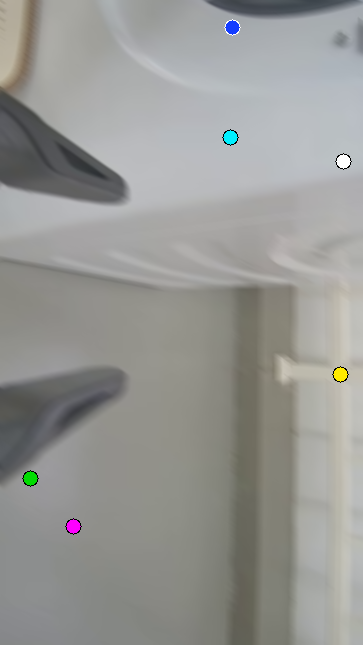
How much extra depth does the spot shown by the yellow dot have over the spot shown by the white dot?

34.3 inches

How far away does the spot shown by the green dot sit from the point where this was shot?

23.3 inches

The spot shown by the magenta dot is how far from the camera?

26.0 inches

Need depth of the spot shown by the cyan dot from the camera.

10.6 inches

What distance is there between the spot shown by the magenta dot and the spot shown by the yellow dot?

29.2 inches

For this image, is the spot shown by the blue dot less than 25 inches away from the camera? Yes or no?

yes

